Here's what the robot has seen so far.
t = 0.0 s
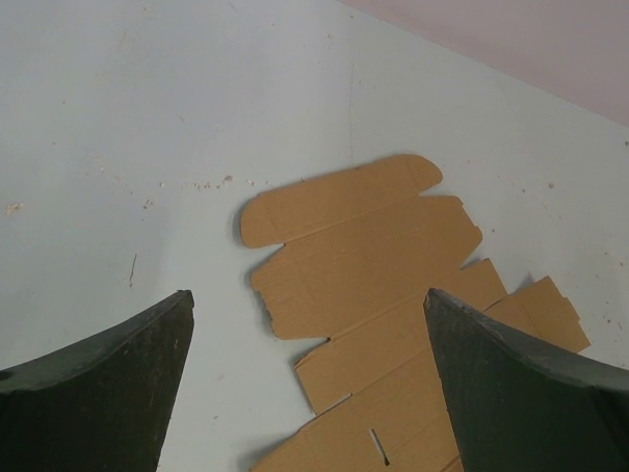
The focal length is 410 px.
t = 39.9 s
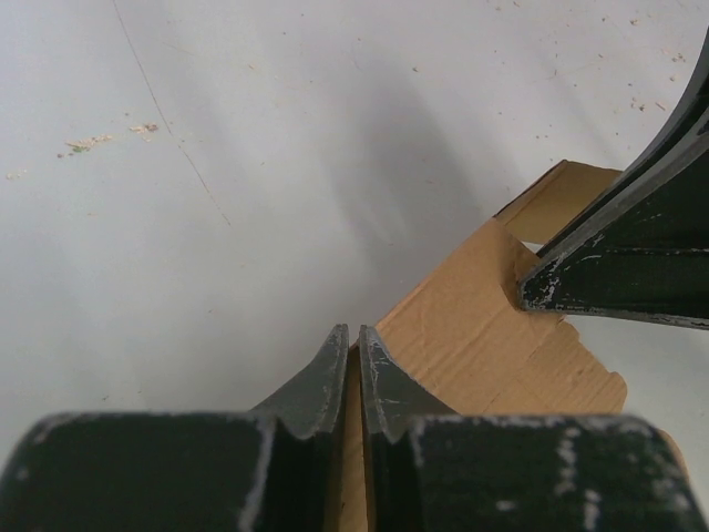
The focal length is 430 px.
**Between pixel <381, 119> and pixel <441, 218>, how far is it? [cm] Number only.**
8.3

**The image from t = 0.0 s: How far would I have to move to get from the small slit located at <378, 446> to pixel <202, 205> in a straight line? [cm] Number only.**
24.4

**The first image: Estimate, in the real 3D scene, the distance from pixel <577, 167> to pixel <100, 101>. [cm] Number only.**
62.3

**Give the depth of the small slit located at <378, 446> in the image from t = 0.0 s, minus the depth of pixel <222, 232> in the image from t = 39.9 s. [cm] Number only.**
7.3

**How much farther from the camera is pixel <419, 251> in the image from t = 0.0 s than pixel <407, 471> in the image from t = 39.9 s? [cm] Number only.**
37.9

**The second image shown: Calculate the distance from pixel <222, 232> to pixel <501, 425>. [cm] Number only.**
23.3

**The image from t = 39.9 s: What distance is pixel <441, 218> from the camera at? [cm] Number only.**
27.4

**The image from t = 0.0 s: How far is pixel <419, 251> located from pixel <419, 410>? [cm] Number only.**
15.1

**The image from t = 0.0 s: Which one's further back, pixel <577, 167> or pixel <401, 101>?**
pixel <577, 167>

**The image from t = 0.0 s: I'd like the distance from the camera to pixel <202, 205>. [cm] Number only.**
34.3

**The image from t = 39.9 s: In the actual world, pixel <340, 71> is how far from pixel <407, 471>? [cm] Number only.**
31.5

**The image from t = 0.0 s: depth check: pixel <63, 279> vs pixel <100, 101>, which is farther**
pixel <100, 101>

